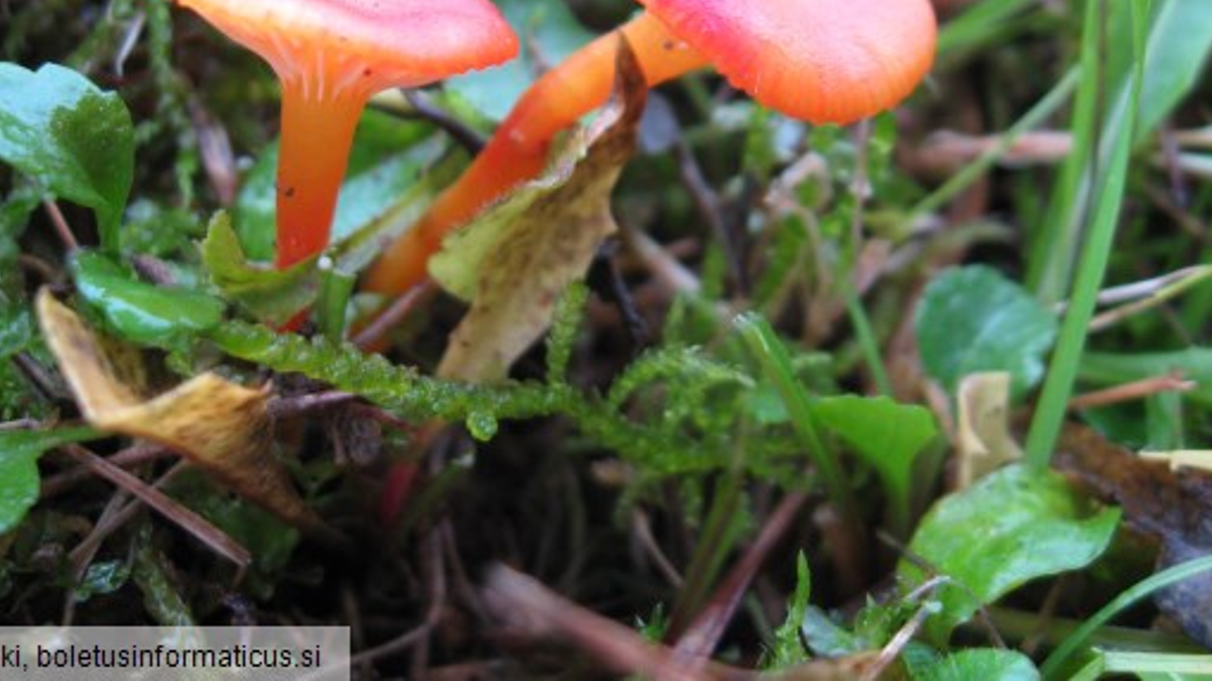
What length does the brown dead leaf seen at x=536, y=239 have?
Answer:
roughly 23 mm
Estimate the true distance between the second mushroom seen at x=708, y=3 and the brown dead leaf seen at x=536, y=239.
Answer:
roughly 20 mm
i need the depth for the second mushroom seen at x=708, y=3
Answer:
roughly 103 mm
